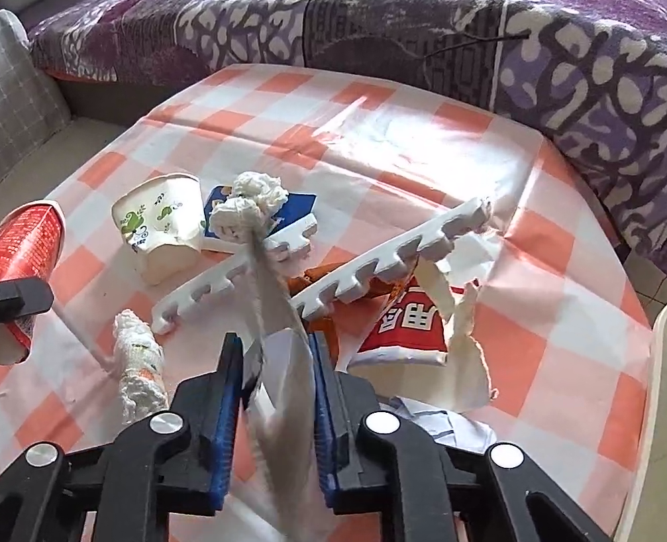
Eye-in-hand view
Query: How far is the spot at (513, 244) from me, looking through this camera, in inches? Tell me briefly.
Result: I'd say 11.3 inches.
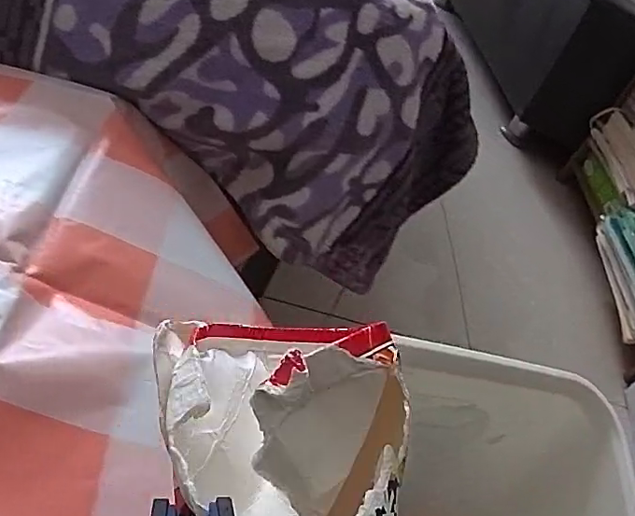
Query: How far is the spot at (624, 395) from me, looking through this camera, in inches? Tell me briefly.
Result: I'd say 31.7 inches.
